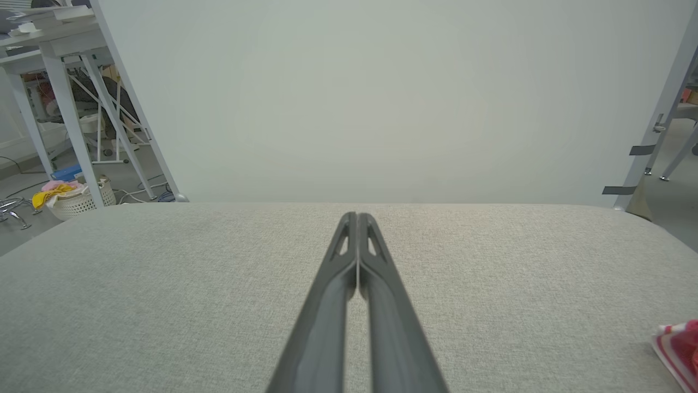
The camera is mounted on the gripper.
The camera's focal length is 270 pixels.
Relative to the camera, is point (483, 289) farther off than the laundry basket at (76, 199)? No
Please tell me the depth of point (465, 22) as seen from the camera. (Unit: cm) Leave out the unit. 47.2
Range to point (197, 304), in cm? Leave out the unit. 28.3
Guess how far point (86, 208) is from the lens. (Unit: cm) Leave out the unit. 125.2
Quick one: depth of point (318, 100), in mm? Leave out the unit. 597
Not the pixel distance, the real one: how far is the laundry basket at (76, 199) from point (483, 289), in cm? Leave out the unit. 169.9
